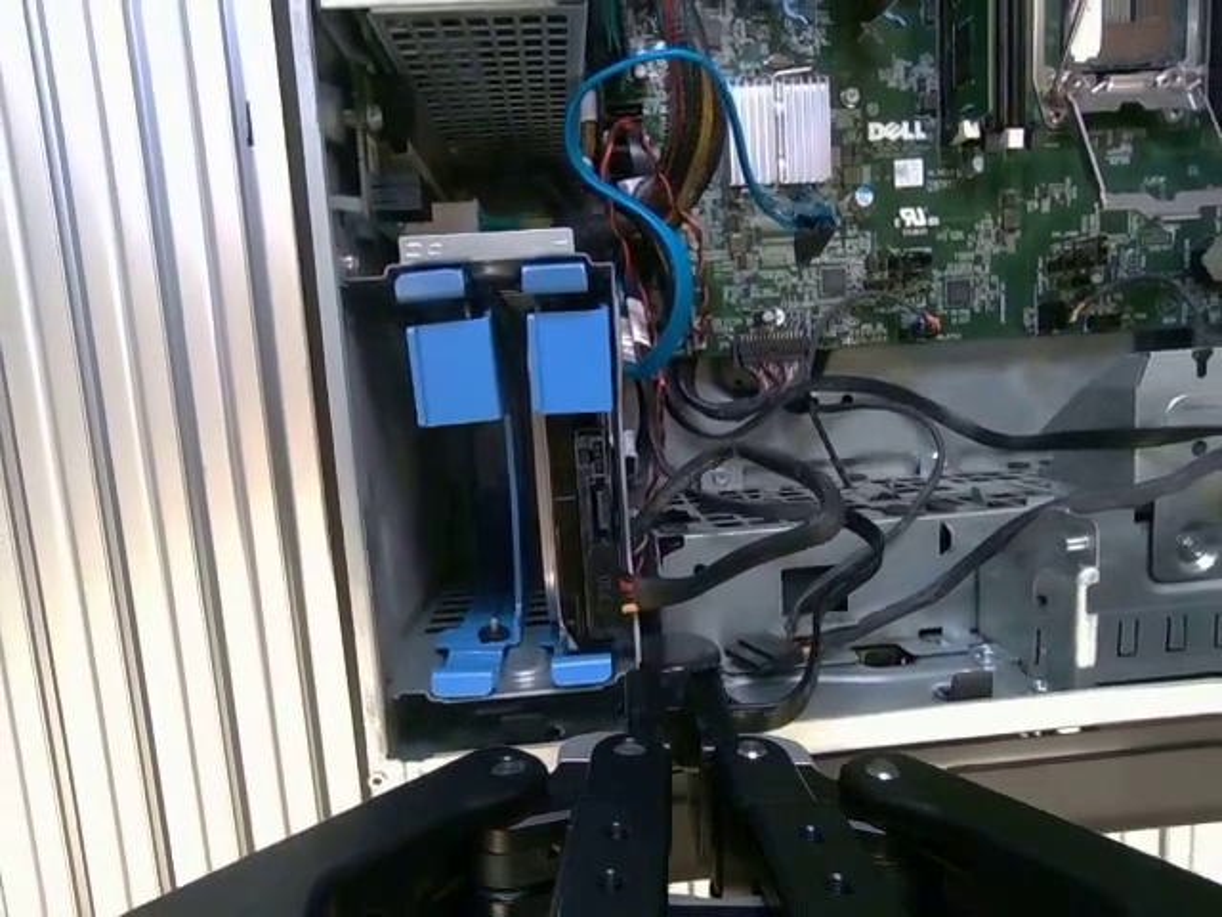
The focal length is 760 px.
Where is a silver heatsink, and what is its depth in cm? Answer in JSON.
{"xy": [787, 106], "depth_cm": 31.8}
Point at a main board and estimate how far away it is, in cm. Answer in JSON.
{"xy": [965, 239], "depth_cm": 33.9}
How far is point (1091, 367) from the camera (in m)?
0.36
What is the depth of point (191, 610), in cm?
34.2
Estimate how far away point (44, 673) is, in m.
0.34
